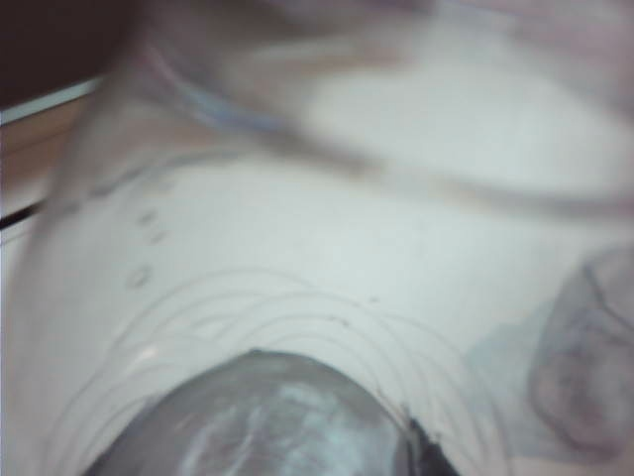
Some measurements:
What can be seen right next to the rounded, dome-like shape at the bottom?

Thin curved lines arc around the dome-like shape.

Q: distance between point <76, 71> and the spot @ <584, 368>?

47.0 cm

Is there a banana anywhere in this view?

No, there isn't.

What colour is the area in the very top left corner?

It is a dark brown.

